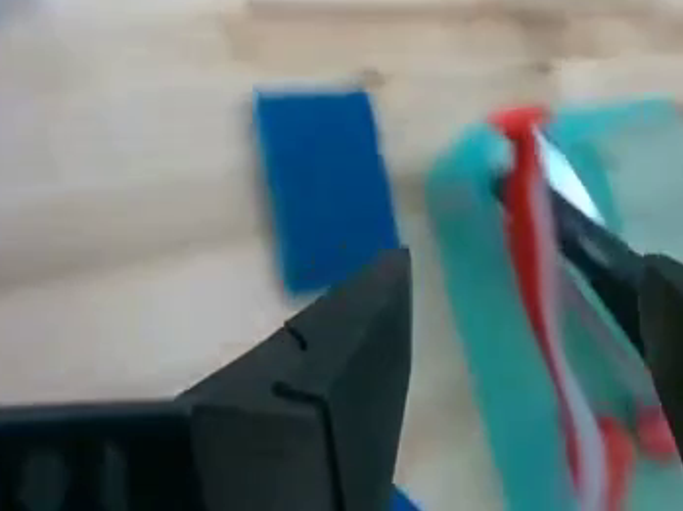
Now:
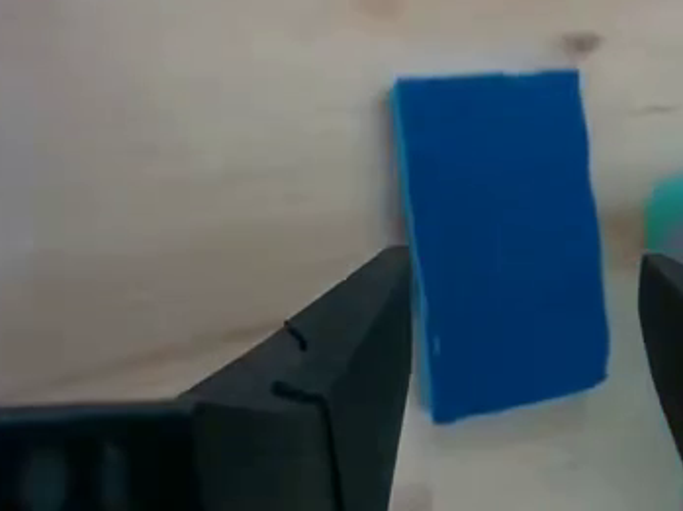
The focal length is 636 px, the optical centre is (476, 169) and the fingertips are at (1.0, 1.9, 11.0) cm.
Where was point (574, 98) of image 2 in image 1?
[368, 109]
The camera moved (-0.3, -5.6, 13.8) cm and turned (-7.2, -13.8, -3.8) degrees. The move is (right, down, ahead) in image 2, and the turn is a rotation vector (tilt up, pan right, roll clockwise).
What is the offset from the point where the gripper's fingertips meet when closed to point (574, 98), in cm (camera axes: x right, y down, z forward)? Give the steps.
In image 1: (368, 109)
Lens distortion: small
Without the rotation = (368, 109) rotated by (7.2, 13.8, 3.8) degrees = (529, 26)
Parallax in y = 26 - 98 = -72 px
Pixels from centre = 26 - 169 = -143 px
Depth = (focal length · move down - pixels from centre · move ahead) / parallax = (636 · (-5.6) - (-143) · 13.8) / (-72) = (-3561.6 - (-1973.4)) / (-72) = -1588.2 / (-72) = 22.1 cm
Right of the camera = (x - centre x) · depth / focal length = (574 - 476) · 22.1 / 636 = 3.4 cm
Down from the camera = (y - centre y) · depth / focal length = (98 - 169) · 22.1 / 636 = -2.5 cm
From the fingertips = (right, down, depth) - fingertips = (3.4, -2.5, 22.1) - (1.0, 1.9, 11.0) = (2.4, -4.4, 11.1) cm
If I closed now, would that point be between the fingertips? no
